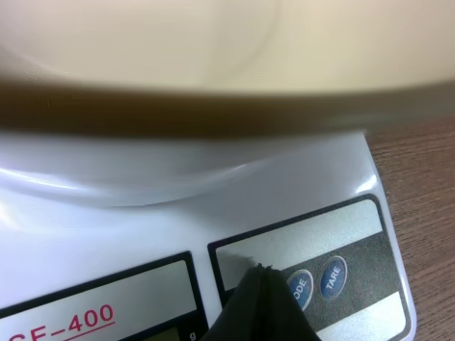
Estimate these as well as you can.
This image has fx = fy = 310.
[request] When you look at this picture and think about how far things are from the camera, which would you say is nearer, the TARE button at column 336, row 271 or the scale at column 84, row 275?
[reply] The scale.
